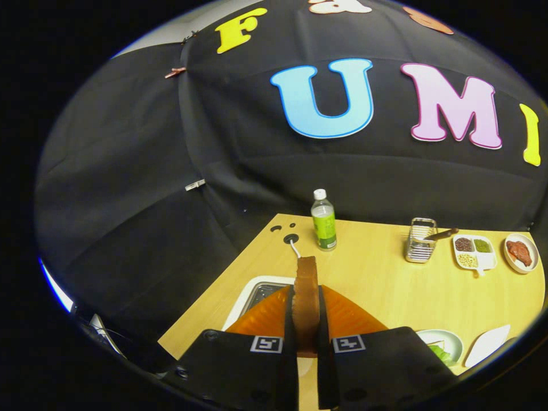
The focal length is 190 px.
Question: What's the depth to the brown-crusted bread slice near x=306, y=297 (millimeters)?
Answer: 105 mm.

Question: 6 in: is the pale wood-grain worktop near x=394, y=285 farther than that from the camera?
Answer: Yes.

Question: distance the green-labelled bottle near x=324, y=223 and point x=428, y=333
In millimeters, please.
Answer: 427 mm.

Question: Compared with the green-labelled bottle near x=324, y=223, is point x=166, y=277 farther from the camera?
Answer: Yes.

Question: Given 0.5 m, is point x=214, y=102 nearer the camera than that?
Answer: No.

